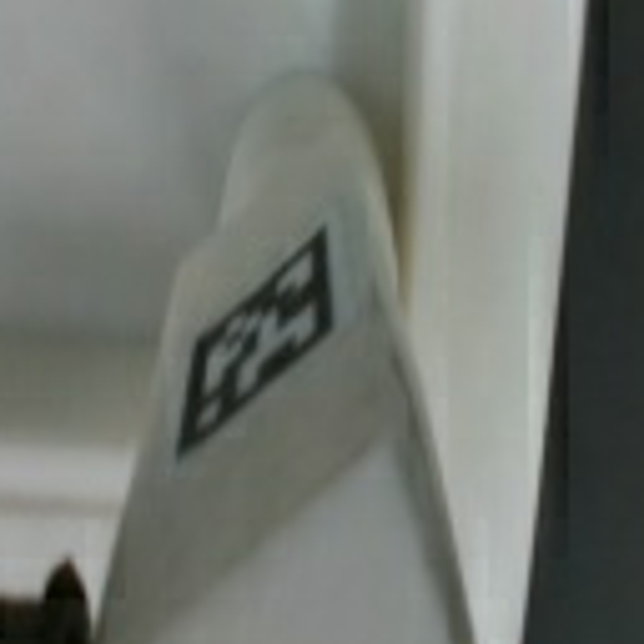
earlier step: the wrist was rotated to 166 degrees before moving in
hey which is further back, the point at column 7, row 425 or the point at column 238, row 515
Format: JSON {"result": "point at column 7, row 425"}
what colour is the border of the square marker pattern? black
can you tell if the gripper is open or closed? can't tell from this view
What is the depth value of the spot at column 284, row 505? Answer in m. Roughly is fine. Format: JSON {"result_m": 0.08}
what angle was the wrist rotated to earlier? 166 degrees
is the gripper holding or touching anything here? there's no object clearly being held, though the view is too blurry and close to be sure about contact.
